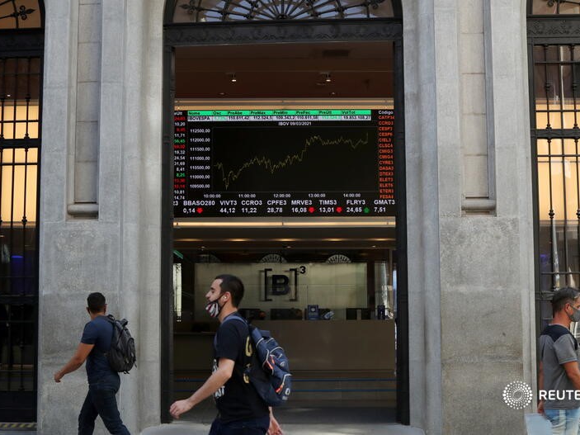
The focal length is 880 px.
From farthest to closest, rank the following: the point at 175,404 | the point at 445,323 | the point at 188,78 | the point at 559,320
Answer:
1. the point at 188,78
2. the point at 445,323
3. the point at 559,320
4. the point at 175,404

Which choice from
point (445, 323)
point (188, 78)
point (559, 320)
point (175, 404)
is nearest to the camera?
point (175, 404)

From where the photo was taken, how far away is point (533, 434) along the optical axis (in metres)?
7.81

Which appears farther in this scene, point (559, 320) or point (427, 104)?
point (427, 104)

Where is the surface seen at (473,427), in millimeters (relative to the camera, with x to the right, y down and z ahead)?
(2171, 2472, 10393)

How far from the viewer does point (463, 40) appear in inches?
438

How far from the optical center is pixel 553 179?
1167cm

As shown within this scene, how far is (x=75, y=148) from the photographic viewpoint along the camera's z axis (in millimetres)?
11392

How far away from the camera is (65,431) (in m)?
10.7

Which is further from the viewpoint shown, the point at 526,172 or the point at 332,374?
the point at 332,374

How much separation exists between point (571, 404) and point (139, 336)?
221 inches

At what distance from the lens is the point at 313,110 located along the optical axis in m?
14.9

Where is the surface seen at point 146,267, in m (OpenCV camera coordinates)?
(-1.87, 0.66, 11.51)

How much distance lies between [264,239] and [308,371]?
339 cm

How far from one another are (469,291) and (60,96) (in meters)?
5.68

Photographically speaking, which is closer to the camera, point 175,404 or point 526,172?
point 175,404

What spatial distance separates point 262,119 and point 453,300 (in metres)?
5.69

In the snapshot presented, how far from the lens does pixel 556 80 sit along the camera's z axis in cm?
1181

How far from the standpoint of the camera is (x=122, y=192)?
436 inches

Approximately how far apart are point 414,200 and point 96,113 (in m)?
4.26

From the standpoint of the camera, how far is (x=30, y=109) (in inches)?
485

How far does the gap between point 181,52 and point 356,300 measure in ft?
27.2

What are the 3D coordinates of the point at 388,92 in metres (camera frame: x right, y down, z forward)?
(1.94, -2.47, 17.44)
